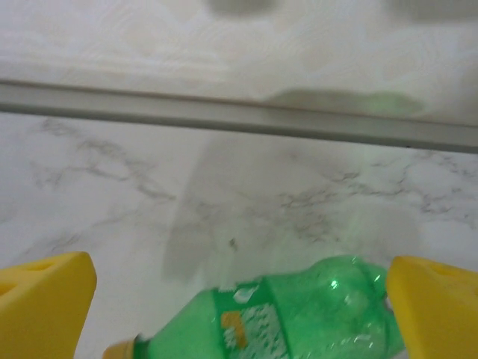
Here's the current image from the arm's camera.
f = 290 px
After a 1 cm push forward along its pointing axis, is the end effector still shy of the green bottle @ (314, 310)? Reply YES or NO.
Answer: YES.
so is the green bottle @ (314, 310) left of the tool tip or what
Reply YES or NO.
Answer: NO.
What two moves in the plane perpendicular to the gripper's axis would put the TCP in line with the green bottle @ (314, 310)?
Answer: Right: 3.7 cm, down: 5.8 cm.
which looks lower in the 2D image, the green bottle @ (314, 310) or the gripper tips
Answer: The green bottle @ (314, 310).
